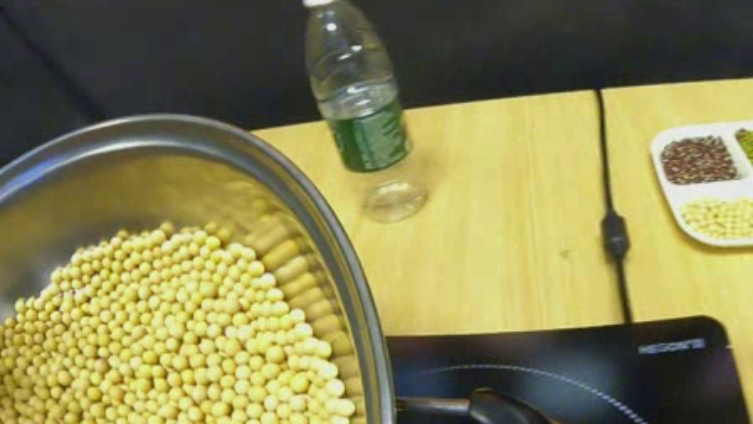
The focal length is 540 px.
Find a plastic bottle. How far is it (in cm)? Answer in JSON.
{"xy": [360, 98], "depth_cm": 39.2}
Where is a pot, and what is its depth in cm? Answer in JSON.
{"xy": [91, 182], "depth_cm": 20.7}
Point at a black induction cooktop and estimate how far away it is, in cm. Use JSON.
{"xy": [663, 384], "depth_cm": 23.6}
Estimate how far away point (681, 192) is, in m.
0.396
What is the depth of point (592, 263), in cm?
38.0
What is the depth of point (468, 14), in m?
0.585
